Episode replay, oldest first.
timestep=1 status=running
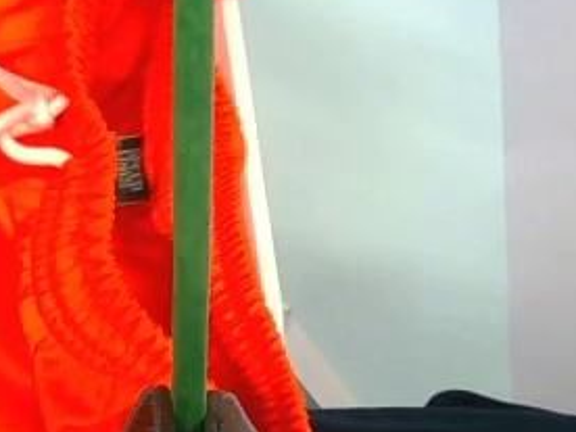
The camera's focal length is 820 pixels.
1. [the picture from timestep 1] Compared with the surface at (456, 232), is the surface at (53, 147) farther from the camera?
No
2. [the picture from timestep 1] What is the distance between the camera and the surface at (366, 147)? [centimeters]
The surface at (366, 147) lies at roughly 67.3 cm from the camera.
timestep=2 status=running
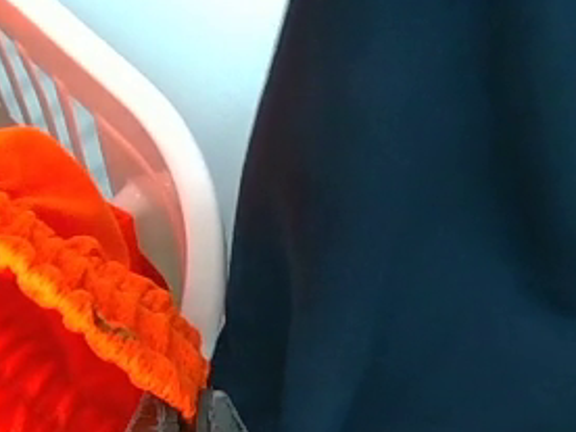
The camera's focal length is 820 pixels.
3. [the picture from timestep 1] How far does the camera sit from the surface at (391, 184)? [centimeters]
Along the camera's viewing axis, the surface at (391, 184) is 68.4 cm out.
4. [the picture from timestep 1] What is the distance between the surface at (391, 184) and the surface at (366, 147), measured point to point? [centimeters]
The surface at (391, 184) and the surface at (366, 147) are 3.8 cm apart.
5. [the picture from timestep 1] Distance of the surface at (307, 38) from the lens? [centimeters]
The surface at (307, 38) is at a depth of 65.1 cm.
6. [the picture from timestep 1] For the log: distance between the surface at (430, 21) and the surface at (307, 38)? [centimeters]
The vector from the surface at (430, 21) to the surface at (307, 38) has a length of 15.3 cm.
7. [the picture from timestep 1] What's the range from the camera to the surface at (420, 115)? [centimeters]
The camera's distance to the surface at (420, 115) comes out to 72.2 cm.
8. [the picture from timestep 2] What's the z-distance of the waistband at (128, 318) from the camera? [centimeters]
The distance from the camera to the waistband at (128, 318) is 14.5 cm.
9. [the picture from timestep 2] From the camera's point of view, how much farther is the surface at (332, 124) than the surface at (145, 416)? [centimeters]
The distance from the camera to the surface at (332, 124) exceeds that to the surface at (145, 416) by 5.2 cm.
